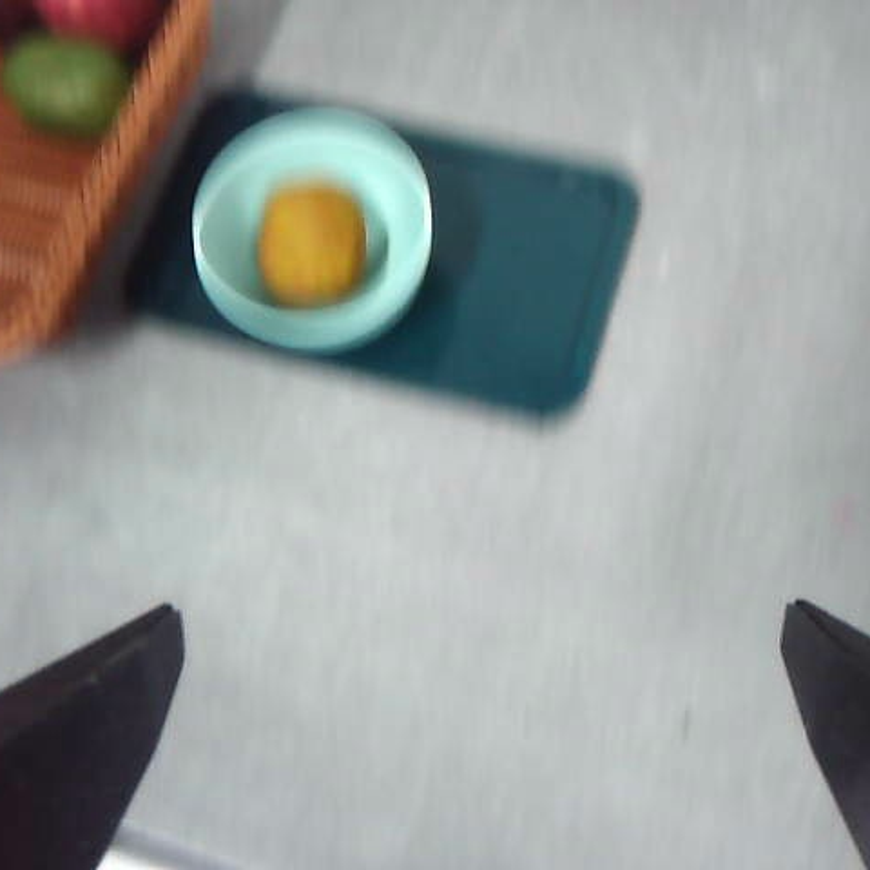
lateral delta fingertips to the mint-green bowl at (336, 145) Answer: 7.8 centimetres to the left, more or less.
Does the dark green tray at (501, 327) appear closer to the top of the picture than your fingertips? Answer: Yep.
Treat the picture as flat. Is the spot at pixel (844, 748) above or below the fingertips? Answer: The spot at pixel (844, 748) appears below the fingertips in the picture.
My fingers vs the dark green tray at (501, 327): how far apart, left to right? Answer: Roughly 1.0 centimetres to the right for the dark green tray at (501, 327).
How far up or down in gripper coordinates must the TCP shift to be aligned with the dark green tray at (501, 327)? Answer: The up/down move of the end effector in its own frame that lines it up with the dark green tray at (501, 327) is 3.6 centimetres down.
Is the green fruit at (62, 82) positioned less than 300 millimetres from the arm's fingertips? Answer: nope
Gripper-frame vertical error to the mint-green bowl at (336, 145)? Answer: The gripper's vertical error to the mint-green bowl at (336, 145), expressed in its own frame, is 5.7 centimetres up.
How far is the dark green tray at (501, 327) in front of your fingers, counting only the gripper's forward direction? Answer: That'd be 33.4 centimetres.
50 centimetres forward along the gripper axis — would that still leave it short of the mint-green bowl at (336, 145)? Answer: nope
